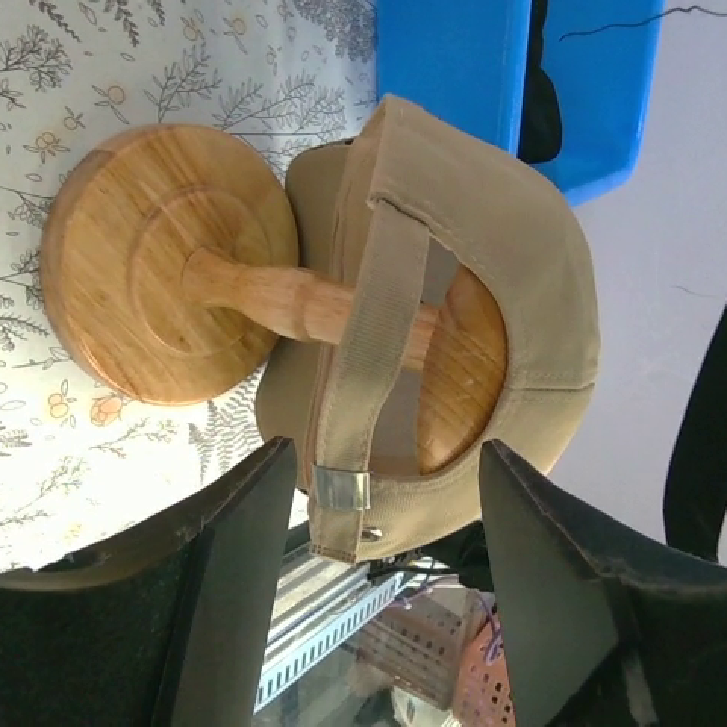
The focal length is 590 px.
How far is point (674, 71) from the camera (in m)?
0.74
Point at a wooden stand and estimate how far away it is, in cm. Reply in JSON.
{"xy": [174, 283], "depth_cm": 30.2}
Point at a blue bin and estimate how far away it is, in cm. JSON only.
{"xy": [450, 53], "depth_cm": 37.2}
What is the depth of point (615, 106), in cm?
57.1
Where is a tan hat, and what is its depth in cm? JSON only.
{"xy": [414, 185], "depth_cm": 17.1}
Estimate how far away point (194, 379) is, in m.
0.34
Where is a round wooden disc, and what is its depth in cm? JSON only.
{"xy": [161, 193], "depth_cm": 28.4}
